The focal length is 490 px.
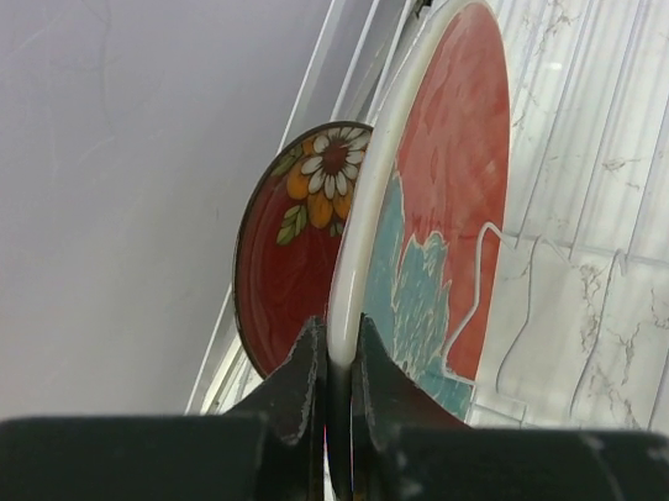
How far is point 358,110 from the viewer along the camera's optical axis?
0.406 m

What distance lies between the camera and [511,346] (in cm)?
30.7

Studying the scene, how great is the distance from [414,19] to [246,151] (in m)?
0.180

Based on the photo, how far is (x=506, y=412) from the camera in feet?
0.977

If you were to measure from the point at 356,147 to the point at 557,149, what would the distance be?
15.6 centimetres

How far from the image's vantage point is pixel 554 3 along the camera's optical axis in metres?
0.354

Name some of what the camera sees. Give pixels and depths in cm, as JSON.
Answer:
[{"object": "dish rack", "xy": [588, 328], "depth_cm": 29.1}]

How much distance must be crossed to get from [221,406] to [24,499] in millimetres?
381

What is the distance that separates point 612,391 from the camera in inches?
10.89

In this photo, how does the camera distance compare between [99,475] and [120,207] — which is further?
[120,207]

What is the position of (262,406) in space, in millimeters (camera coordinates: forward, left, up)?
(81, 12, -26)

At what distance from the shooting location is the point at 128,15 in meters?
0.259

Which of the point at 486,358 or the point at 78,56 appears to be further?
the point at 486,358

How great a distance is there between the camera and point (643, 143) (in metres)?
0.305

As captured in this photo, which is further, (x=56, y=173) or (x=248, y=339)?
(x=56, y=173)

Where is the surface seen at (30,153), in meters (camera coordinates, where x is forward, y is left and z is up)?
(0.246, 0.152, 0.048)

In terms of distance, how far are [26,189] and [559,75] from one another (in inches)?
13.43

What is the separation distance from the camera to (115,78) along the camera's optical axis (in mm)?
267
